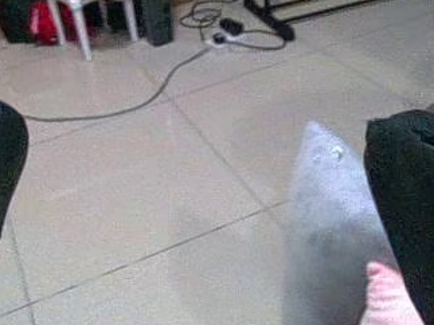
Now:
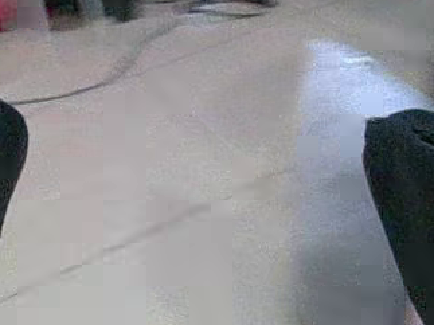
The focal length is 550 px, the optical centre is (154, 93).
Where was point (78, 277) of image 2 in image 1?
[114, 282]
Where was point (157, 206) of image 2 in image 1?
[180, 226]
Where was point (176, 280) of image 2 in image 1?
[192, 290]
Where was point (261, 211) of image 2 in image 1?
[265, 238]
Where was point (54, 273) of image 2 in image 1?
[95, 277]
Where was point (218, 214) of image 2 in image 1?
[229, 237]
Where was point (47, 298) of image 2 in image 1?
[89, 297]
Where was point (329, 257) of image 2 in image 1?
[305, 294]
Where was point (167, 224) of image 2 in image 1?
[187, 243]
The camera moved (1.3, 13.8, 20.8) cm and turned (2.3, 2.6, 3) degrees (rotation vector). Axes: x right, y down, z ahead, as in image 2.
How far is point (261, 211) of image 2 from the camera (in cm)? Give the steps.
Same point in image 1: (265, 238)
Lens distortion: small
Without the rotation = (265, 238) rotated by (-2.3, -2.6, -3) degrees = (248, 255)
Shift in y = 255 - 211 = 44 px
Pixels from centre = 255 - 93 = 162 px
Depth = (focal length * move down - pixels from centre * move ahead) / shift = (550 * 13.8 - 162 * 20.8) / 44 = (7590 - 3369.6) / 44 = 4220.4 / 44 = 95.9 cm
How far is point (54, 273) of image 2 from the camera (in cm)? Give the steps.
Same point in image 1: (95, 277)
Lens distortion: small
Without the rotation = (95, 277) rotated by (-2.3, -2.6, -3) degrees = (79, 307)
Shift in y = 307 - 273 = 34 px
Pixels from centre = 307 - 93 = 214 px
Depth = (focal length * move down - pixels from centre * move ahead) / shift = (550 * 13.8 - 214 * 20.8) / 34 = (7590 - 4451.2) / 34 = 3138.8 / 34 = 92.3 cm
